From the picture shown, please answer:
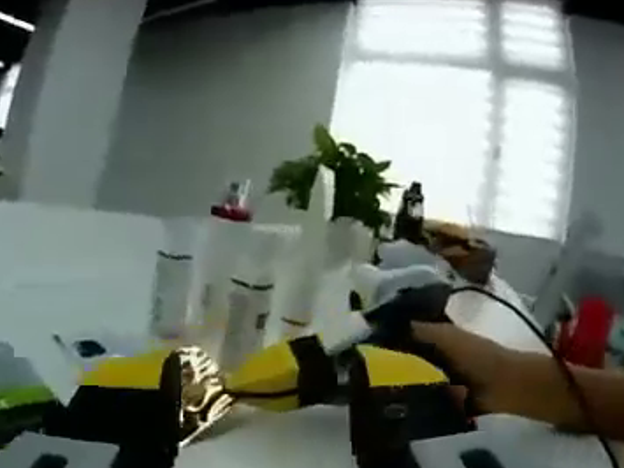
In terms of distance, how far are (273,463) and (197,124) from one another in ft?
10.109

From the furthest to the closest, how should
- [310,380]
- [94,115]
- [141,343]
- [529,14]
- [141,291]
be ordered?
1. [94,115]
2. [529,14]
3. [141,291]
4. [141,343]
5. [310,380]

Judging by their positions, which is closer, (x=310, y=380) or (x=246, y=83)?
(x=310, y=380)

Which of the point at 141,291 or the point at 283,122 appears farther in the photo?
the point at 283,122

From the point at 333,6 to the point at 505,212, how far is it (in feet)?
6.415

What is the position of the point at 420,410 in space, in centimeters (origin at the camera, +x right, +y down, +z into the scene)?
(2.6, 4.1, 7.6)

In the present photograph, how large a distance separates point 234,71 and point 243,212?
110.33 inches

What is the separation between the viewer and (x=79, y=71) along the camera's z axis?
6.892ft

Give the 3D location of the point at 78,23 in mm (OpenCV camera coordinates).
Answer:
(-1650, -1476, 1957)

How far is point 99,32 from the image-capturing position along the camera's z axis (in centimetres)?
213.7

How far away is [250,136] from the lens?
8.959 feet

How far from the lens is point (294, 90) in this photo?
2.604 metres

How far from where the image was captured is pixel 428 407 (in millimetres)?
77

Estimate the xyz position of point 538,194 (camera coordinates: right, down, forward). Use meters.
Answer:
(1.434, -0.190, 2.019)

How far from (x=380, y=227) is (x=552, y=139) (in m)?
1.706

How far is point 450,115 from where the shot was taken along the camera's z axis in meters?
2.214

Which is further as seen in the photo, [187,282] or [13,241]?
[13,241]

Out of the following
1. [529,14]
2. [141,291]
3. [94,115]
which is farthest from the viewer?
[94,115]

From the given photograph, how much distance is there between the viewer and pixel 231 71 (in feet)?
9.267

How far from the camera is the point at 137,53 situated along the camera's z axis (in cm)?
330.6

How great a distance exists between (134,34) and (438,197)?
2.604 meters

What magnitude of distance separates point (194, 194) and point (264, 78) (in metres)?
1.100

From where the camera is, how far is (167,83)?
310.0 centimetres
